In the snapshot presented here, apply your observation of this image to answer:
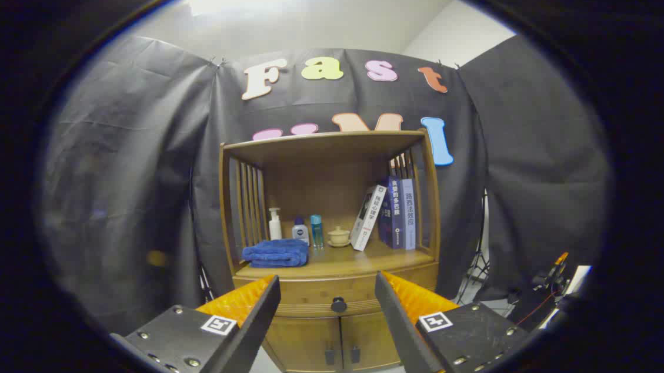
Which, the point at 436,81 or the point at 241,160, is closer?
the point at 241,160

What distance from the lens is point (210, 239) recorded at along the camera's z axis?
2.329 feet

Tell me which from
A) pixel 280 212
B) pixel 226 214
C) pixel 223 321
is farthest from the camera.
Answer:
pixel 280 212

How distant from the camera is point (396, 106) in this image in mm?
904

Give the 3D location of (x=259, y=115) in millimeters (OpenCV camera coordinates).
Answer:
(-353, -409, 843)

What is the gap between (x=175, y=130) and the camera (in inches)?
24.76

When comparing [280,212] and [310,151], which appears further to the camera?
[280,212]

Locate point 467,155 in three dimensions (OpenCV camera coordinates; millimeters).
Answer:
(784, -227, 903)

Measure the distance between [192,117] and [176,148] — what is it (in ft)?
0.717

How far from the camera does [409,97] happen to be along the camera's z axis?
3.020 feet

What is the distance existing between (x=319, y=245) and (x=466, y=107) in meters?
1.319

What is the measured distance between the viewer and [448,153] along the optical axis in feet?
2.952

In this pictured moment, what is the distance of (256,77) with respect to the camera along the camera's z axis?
2.817ft

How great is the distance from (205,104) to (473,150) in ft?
5.060

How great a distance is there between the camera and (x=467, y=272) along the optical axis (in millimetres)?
930

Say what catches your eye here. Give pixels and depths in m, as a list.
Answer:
- white pump bottle (274, 225): 0.687 m
- countertop (354, 265): 0.478 m
- small lidded cup (338, 236): 0.663 m
- wooden cabinet (330, 336): 0.377 m
- dark round knob (339, 304): 0.373 m
- folded blue towel (275, 253): 0.473 m

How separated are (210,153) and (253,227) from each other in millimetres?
489

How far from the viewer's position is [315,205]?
2.571 ft
